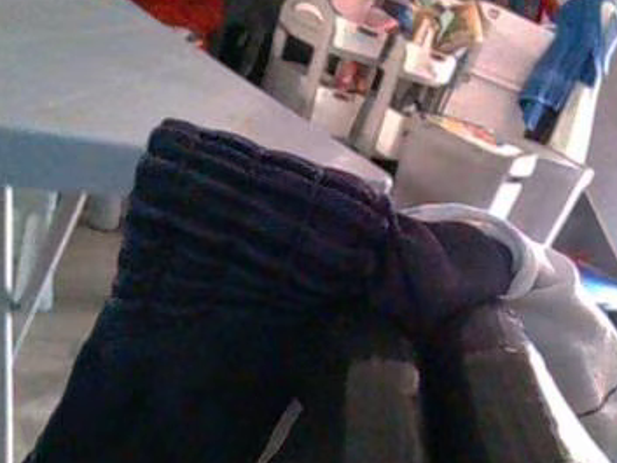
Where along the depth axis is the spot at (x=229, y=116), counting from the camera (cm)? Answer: 71.6 centimetres
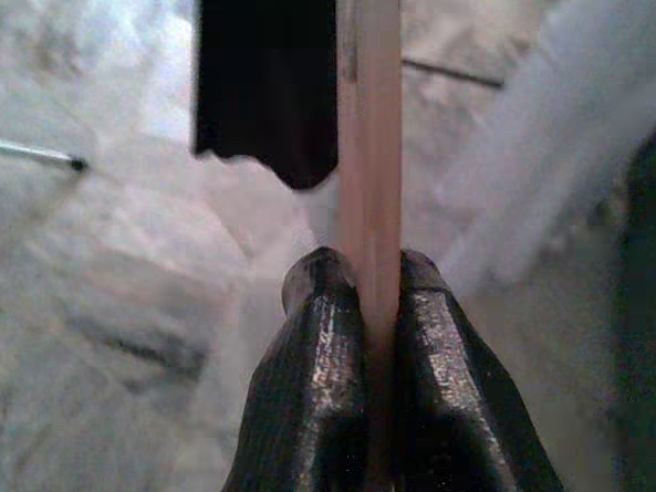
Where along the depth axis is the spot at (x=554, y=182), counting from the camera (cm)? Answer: 58.4 centimetres
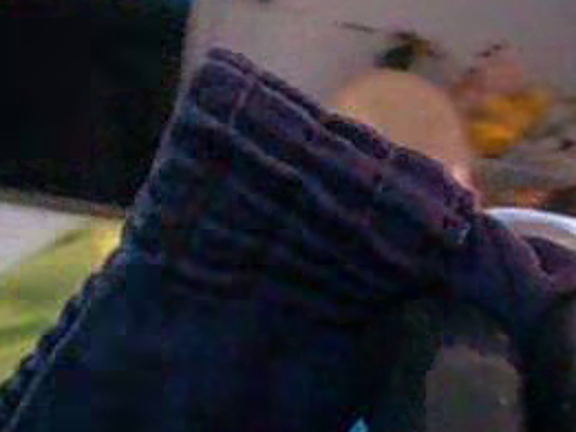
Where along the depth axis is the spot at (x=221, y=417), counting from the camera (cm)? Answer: 9.8 centimetres
